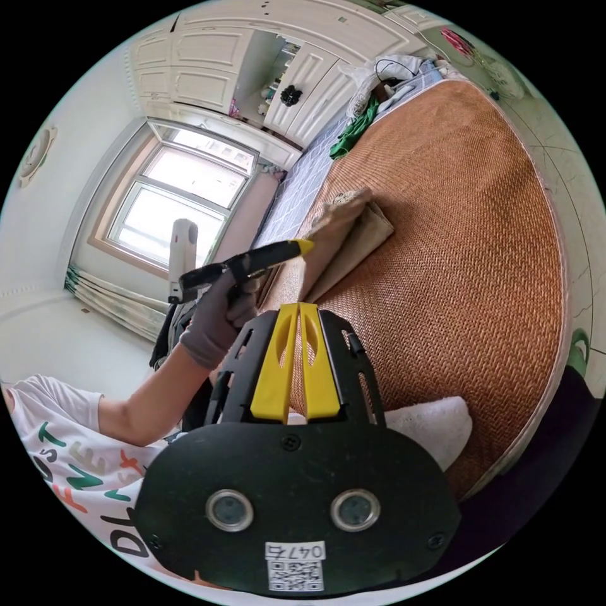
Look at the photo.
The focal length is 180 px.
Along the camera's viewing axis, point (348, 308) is 27 centimeters out.
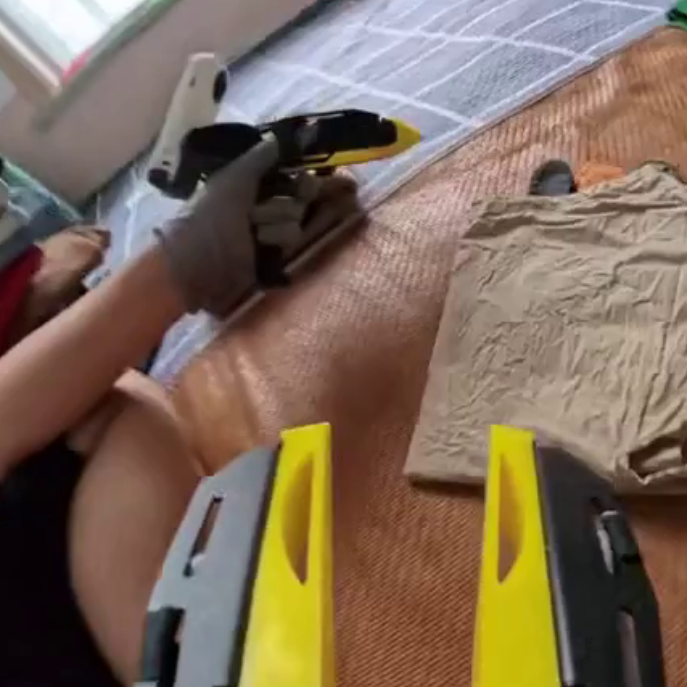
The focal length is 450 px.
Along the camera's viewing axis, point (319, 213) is 55 centimeters out.
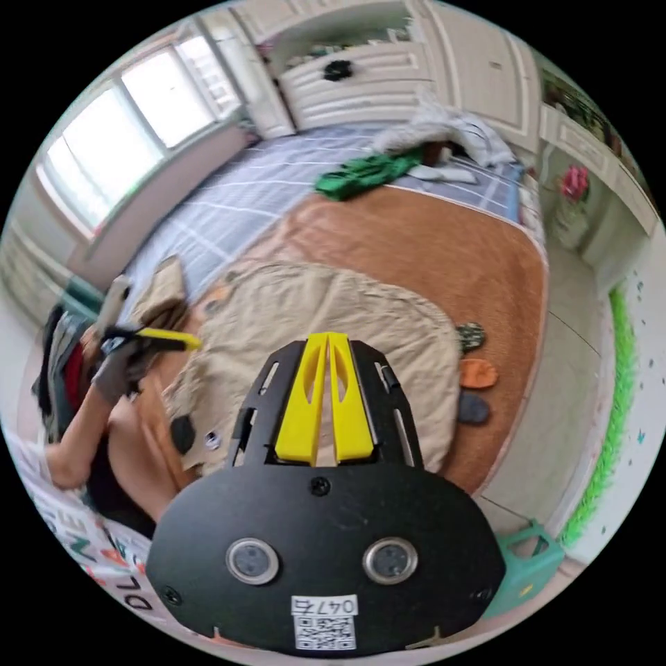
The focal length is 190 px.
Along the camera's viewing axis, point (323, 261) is 39 centimeters out.
